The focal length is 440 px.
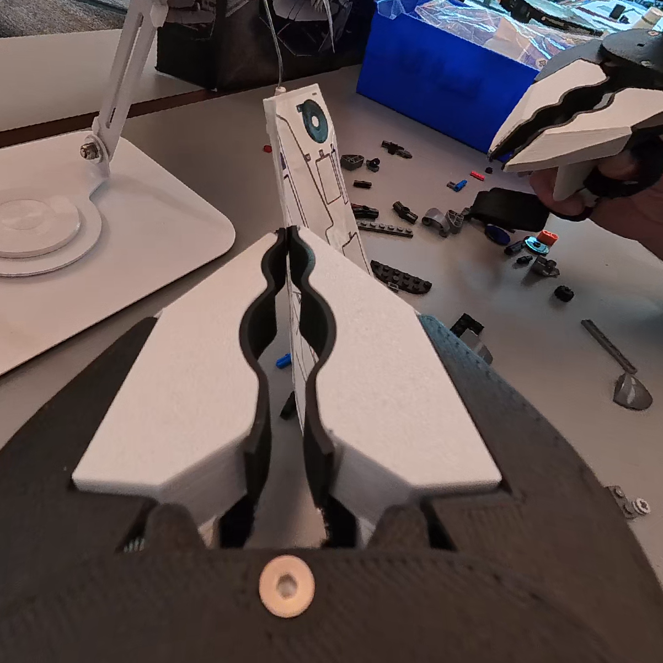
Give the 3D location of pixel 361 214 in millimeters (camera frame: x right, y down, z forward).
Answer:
(22, -100, 362)

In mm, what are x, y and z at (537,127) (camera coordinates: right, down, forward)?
(117, -120, 255)

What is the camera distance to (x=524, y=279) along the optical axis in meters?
0.384

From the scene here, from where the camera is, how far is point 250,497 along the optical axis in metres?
0.199

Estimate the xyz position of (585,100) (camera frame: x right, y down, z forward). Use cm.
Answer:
(15.0, -14.1, 26.6)

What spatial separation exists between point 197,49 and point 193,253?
268 millimetres

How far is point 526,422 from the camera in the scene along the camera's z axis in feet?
0.256

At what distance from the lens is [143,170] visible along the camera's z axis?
1.029ft

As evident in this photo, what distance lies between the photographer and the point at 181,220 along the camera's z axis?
29.3 centimetres

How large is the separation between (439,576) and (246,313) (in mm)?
59

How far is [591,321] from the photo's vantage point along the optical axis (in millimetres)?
375

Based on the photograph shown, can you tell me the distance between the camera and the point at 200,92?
422 mm

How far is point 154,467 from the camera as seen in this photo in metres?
0.066

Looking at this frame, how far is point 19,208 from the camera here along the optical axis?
24.2 centimetres
